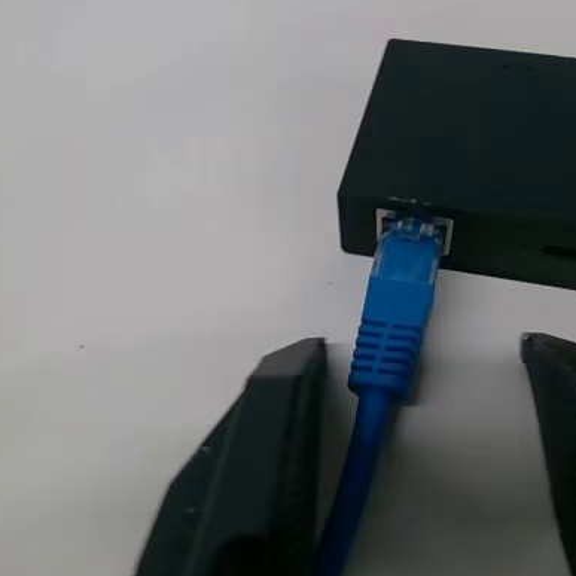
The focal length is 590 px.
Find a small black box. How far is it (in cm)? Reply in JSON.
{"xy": [529, 148], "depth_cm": 11.0}
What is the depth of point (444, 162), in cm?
10.8
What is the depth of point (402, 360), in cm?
9.7
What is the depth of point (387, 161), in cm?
10.9
